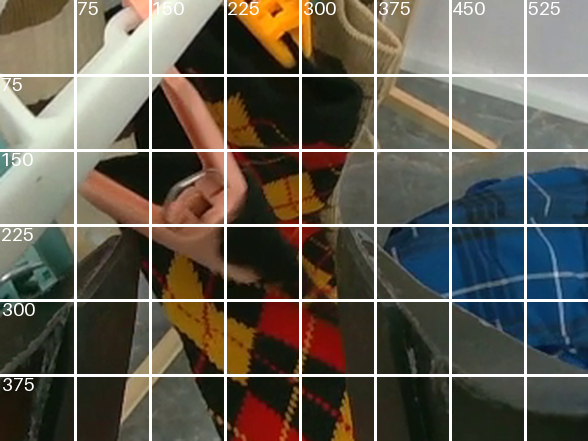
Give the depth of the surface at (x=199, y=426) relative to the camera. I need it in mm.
597 millimetres

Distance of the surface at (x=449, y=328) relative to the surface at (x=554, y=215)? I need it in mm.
516 millimetres

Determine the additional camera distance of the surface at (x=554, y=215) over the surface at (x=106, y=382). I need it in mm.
458 millimetres

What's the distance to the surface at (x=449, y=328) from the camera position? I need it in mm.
94 millimetres

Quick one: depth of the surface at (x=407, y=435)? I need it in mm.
90 millimetres

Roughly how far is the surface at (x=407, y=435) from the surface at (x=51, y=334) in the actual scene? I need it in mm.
48 millimetres

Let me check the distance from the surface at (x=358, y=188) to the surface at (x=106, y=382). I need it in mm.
603 millimetres

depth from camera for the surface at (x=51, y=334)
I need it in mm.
89 millimetres

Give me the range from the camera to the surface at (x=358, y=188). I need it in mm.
708 millimetres

